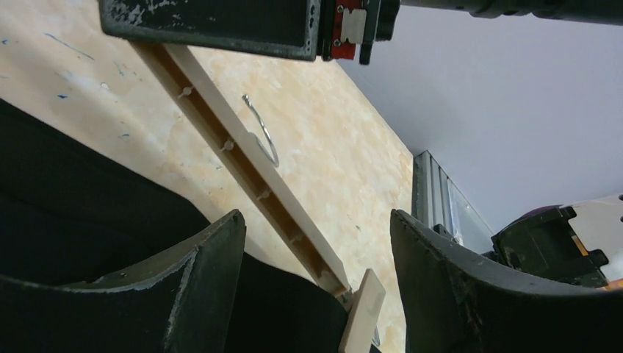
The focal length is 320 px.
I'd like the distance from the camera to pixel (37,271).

Approx. 12.5 centimeters.

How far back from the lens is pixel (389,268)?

Approx. 32.3 centimeters.

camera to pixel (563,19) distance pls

Approx. 11.0 centimeters.

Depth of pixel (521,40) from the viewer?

Approx. 50.1 centimeters.

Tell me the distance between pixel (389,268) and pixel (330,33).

Approx. 27.1 centimeters.

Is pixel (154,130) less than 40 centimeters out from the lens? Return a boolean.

True

